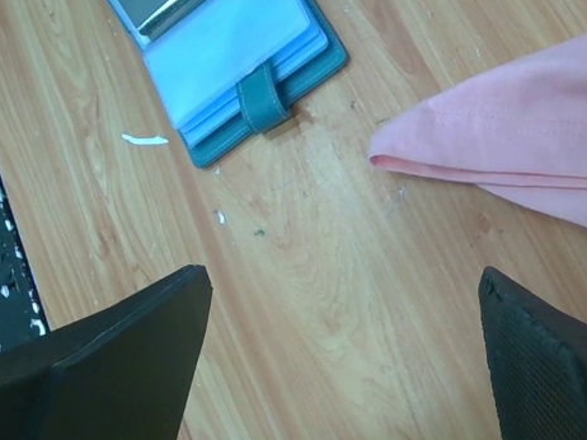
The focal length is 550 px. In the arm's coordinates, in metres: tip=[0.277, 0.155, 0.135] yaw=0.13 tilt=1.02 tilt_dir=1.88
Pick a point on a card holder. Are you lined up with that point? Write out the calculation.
Card holder: pixel (220, 17)
Where the gripper would land if lowered straight down: (418, 278)
Error right in the picture ≈ -0.104 m
Error up in the picture ≈ 0.140 m
Picture right, in the arm's axes = (cos(yaw), sin(yaw)) = (cos(0.13), sin(0.13)) = (0.992, 0.130)
Picture up, in the arm's axes = (-sin(yaw), cos(yaw)) = (-0.130, 0.992)
Move = error right · picture right + error up · picture up = -0.104 · (0.992, 0.130) + 0.140 · (-0.130, 0.992) = (-0.121, 0.125) m
Target = tip + move = (0.277, 0.155) + (-0.121, 0.125) = (0.156, 0.280) m
Length of the move = √((-0.121)² + 0.125²) = 0.174 m
Lined up (within 0.02 m)? 0.174 ≥ 0.02, so no
